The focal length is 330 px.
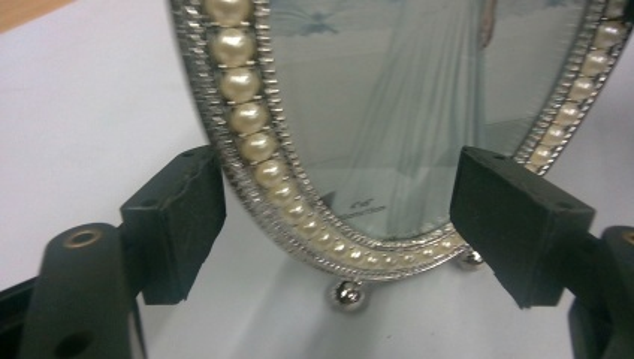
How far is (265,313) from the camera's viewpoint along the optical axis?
0.405 feet

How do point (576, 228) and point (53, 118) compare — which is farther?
point (53, 118)

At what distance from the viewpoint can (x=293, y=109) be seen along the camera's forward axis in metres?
0.085

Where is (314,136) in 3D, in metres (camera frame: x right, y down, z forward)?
(-0.001, -0.012, 0.091)

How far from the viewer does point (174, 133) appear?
0.581 ft

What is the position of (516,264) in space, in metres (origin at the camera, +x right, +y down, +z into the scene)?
(0.048, 0.020, 0.077)

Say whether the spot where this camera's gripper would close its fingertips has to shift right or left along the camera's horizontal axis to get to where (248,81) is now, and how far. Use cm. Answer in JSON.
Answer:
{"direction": "left", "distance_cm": 2.0}

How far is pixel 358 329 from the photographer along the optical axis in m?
0.122

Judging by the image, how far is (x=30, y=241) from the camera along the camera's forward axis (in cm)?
13.4

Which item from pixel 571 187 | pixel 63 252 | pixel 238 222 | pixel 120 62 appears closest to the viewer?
pixel 63 252

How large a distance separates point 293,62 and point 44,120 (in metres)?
0.172

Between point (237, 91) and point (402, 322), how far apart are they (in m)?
0.104

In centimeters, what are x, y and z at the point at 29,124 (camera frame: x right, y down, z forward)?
(-15.5, -3.0, 17.4)

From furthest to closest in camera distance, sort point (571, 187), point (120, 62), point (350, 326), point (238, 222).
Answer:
point (120, 62), point (571, 187), point (238, 222), point (350, 326)

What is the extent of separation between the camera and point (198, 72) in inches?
2.77

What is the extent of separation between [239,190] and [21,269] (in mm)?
110

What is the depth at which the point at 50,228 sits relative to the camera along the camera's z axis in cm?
13.8

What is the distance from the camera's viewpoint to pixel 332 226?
0.100 metres

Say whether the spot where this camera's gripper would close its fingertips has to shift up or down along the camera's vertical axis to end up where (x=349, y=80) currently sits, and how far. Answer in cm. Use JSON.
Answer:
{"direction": "up", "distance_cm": 2.4}

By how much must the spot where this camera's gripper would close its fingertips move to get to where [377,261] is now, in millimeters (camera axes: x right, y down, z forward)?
(16, 33, 5)

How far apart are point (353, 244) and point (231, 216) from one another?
67 millimetres

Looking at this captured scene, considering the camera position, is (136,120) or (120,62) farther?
(120,62)

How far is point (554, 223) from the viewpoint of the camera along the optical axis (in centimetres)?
6.9

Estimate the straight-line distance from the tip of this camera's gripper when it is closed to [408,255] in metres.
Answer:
0.044

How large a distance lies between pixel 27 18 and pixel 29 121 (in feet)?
0.407

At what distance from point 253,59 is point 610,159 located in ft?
0.714

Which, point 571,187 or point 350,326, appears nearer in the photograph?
point 350,326
